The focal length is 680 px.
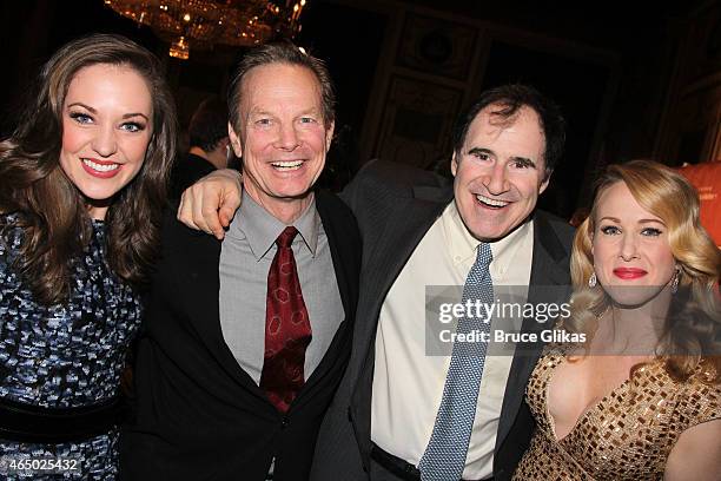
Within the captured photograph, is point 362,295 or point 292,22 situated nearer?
point 362,295

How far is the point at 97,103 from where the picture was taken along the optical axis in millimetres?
1798

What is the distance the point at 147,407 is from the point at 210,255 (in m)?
0.50

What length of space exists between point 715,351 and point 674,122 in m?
5.42

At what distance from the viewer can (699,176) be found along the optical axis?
310 centimetres

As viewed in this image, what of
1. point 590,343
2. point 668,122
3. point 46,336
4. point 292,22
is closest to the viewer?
point 46,336

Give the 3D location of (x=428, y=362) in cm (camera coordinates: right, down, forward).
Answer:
(21, 39, 216)

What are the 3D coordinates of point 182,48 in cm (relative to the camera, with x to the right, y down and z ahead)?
(-142, -153, 545)

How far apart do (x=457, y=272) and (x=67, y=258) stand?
3.85ft

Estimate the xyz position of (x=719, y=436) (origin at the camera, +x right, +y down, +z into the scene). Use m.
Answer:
(0.93, 0.51, 1.78)

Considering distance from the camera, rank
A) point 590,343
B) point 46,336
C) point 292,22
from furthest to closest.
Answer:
point 292,22
point 590,343
point 46,336

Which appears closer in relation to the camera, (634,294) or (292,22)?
(634,294)

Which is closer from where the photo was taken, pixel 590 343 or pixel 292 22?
pixel 590 343

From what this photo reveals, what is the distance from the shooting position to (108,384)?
1.89m

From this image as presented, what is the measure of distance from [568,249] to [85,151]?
4.92ft

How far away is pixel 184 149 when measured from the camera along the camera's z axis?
193 inches

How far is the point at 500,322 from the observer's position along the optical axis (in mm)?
2158

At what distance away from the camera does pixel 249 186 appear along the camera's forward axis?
2.20 meters

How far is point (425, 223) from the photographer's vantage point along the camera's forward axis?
2.27m

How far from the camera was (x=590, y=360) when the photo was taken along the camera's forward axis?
205cm

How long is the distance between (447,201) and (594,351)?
70 centimetres

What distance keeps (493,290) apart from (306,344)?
0.62m

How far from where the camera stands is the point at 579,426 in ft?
6.41
